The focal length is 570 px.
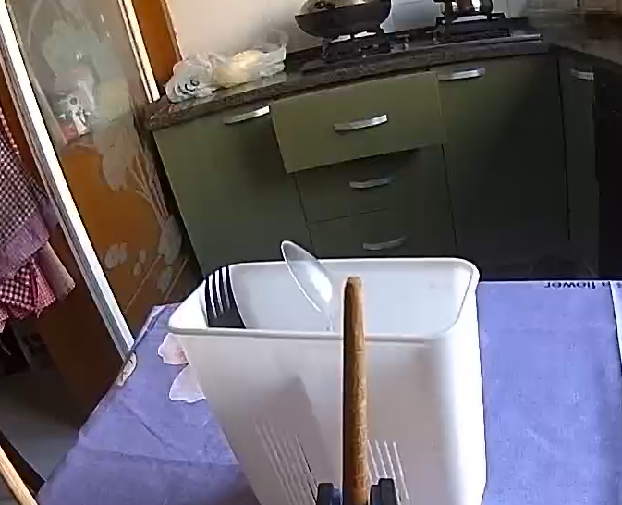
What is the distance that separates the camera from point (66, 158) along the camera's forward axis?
1297 millimetres

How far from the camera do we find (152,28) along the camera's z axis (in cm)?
193.0

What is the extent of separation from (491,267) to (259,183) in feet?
2.715

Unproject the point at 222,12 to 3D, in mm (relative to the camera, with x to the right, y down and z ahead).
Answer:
(-349, -952, 2083)

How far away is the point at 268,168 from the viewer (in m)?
1.775

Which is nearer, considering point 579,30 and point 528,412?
point 528,412

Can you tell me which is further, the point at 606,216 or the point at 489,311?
the point at 606,216

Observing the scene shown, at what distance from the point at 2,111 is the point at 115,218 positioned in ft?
1.481

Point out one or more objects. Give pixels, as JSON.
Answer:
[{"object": "dark brown chopstick", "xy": [353, 395]}]

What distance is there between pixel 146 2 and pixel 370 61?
2.951 ft

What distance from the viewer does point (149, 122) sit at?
1727 mm

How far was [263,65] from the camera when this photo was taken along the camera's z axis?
188.7 centimetres

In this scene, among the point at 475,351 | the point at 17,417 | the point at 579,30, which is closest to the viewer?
the point at 475,351

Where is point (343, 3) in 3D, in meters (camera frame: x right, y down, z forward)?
(0.091, -0.805, 1.704)

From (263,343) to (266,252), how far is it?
66.45 inches

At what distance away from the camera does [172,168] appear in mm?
1801

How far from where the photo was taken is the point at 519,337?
44.6cm

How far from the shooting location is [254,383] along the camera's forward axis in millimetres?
263
